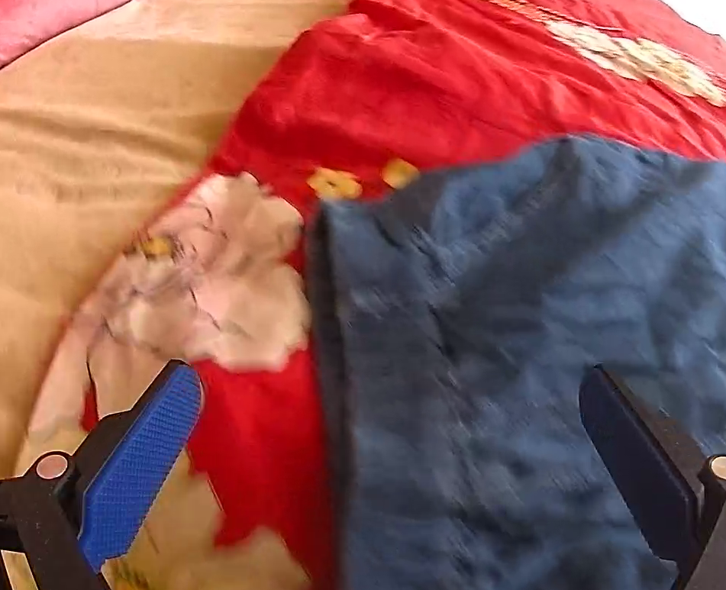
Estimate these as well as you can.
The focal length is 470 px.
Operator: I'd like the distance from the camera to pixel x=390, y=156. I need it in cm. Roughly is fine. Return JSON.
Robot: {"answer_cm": 23}
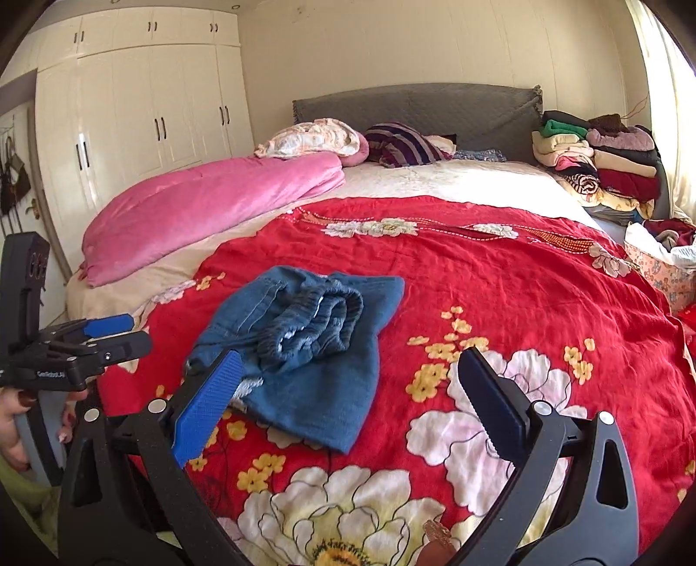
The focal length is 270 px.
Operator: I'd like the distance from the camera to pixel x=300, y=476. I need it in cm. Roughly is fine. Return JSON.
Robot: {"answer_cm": 17}
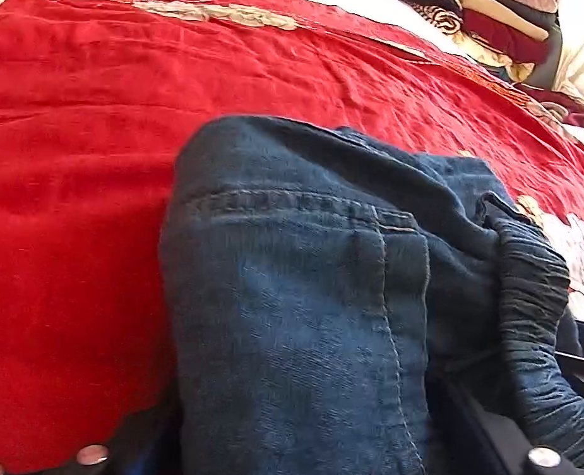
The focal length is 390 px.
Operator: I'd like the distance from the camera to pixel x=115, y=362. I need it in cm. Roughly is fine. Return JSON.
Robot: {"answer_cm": 10}
